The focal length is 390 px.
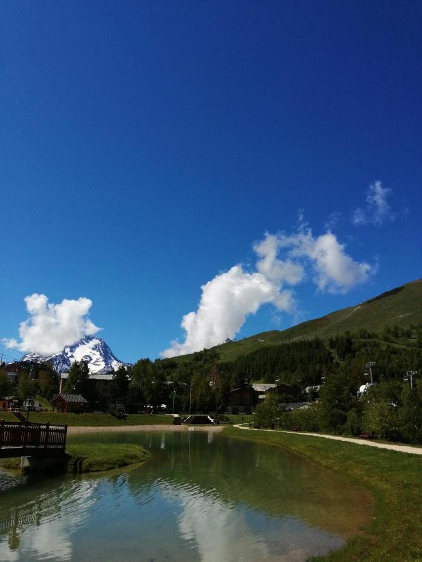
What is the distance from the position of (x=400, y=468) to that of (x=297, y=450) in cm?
2314

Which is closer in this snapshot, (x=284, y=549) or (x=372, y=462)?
(x=284, y=549)

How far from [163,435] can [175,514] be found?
59502mm

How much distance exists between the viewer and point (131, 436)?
239ft

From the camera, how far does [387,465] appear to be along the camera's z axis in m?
28.9

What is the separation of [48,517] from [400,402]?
155 ft

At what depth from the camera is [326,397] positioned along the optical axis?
6019cm

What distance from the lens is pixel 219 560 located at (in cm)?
1420

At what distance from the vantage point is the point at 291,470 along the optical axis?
34781 mm

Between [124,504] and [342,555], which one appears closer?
[342,555]

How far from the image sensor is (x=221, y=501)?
23.4m

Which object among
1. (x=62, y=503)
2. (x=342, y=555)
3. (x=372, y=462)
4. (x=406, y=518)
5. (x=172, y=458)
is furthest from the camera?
(x=172, y=458)

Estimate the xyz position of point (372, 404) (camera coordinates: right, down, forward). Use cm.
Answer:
(2057, 1569, 5006)

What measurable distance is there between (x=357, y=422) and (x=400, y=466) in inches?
1119

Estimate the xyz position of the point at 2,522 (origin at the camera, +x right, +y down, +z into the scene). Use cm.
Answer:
(-970, 1129, 1836)

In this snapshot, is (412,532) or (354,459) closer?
(412,532)

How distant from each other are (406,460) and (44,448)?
91.1ft

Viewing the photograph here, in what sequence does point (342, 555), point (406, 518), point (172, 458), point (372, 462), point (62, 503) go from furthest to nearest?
1. point (172, 458)
2. point (372, 462)
3. point (62, 503)
4. point (406, 518)
5. point (342, 555)

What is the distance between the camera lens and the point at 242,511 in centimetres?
2119

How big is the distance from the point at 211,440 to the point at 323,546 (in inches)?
2178

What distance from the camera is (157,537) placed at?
1678 cm

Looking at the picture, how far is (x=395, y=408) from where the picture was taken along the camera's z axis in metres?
49.5

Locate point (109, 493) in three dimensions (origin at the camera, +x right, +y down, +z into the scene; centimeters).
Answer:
(-632, 1328, 2459)
